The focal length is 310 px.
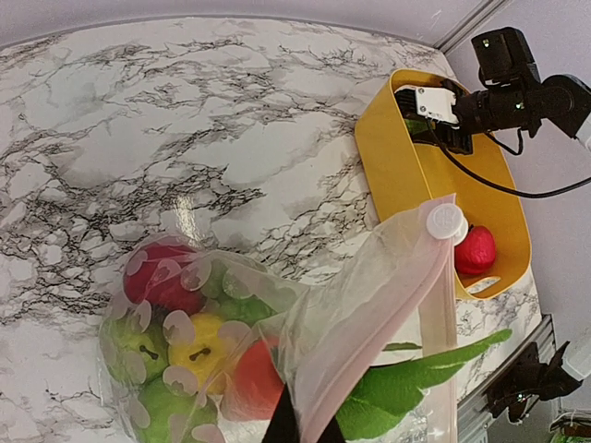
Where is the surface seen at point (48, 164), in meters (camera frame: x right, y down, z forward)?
(-0.293, -0.073, 0.274)

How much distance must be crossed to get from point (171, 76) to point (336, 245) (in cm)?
31.6

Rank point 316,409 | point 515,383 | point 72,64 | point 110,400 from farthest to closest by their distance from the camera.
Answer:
1. point 515,383
2. point 72,64
3. point 110,400
4. point 316,409

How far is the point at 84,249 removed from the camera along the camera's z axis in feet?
0.899

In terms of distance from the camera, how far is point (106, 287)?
0.275m

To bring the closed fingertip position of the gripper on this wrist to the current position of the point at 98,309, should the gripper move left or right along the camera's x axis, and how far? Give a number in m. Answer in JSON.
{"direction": "left", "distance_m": 0.209}

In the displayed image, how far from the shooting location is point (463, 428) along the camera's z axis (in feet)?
1.284

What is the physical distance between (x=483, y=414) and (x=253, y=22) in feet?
2.560

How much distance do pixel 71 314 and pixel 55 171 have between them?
16.2cm

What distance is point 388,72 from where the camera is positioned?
0.528 m

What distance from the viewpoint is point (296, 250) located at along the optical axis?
0.365m

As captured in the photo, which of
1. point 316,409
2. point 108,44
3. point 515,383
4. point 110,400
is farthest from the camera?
point 515,383

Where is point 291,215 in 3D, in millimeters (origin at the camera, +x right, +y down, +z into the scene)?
(-12, -15, 374)

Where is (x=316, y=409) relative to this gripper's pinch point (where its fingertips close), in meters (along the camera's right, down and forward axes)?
(0.003, -0.006, -0.022)

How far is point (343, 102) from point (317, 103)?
50 millimetres

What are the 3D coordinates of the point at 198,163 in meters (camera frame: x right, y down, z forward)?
(-0.121, -0.075, 0.346)

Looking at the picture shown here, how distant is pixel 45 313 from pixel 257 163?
30.1cm

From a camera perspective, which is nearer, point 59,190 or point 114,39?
point 59,190

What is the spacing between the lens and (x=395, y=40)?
1.901 ft

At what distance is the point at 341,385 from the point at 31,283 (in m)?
0.339

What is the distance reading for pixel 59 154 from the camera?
282 mm

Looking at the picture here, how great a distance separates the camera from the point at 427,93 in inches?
13.55

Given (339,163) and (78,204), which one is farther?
(339,163)

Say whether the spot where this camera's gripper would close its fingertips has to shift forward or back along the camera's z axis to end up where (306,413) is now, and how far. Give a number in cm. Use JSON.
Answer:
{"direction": "back", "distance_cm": 2.3}

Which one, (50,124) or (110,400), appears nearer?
(110,400)

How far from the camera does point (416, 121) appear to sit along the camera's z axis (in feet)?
1.329

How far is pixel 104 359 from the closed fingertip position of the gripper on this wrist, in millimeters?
255
